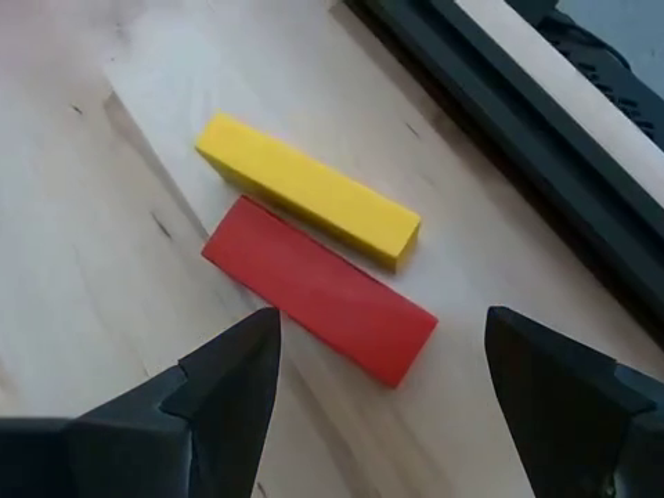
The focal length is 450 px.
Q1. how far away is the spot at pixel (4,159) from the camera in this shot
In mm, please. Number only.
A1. 184

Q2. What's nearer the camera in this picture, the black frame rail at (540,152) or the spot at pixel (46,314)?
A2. black frame rail at (540,152)

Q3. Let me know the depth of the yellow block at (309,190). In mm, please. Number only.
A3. 135

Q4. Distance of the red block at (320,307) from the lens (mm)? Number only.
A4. 137

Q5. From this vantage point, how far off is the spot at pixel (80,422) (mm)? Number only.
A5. 39

